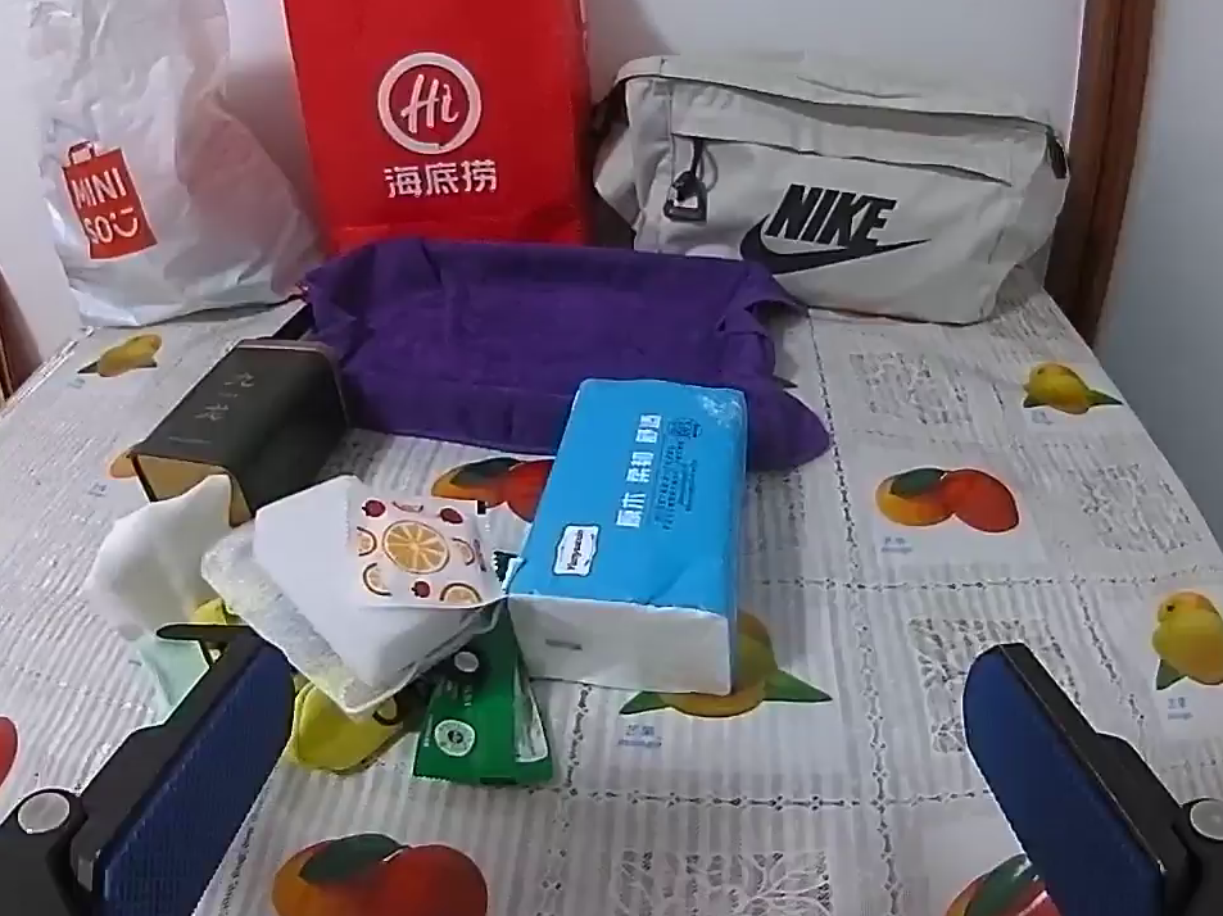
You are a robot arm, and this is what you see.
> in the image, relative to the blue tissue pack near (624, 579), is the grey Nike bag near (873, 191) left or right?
Right
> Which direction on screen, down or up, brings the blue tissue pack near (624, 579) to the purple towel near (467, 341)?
Up
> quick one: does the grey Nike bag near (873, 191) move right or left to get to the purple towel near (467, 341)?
Left
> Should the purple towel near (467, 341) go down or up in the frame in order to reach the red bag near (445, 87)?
Up
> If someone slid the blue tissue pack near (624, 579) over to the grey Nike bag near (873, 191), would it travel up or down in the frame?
Up
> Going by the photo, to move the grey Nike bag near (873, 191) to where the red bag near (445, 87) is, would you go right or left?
Left
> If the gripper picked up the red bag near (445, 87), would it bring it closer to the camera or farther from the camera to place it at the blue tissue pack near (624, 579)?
Closer
